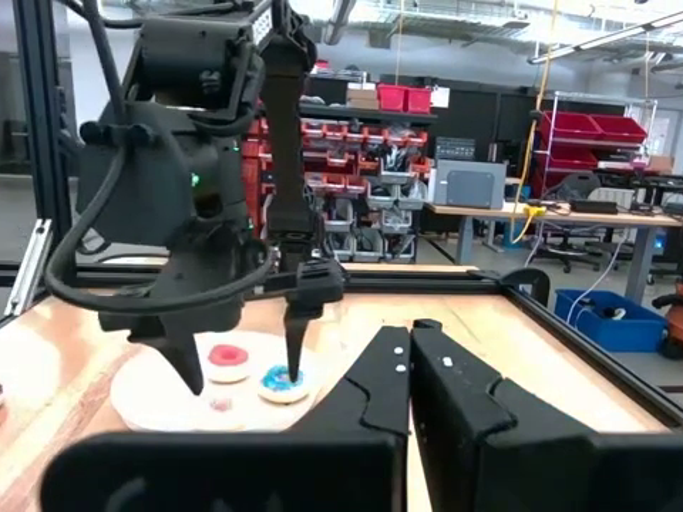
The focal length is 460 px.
Looking at this photo, what's the depth of the spot at pixel (17, 491)? Round it.
33 cm, roughly.
Looking at this photo, what's the depth of the spot at pixel (409, 23)? Round it.
454 cm, roughly.
Looking at this photo, what's the depth of the spot at pixel (572, 354)? Round it.
58 cm, roughly.
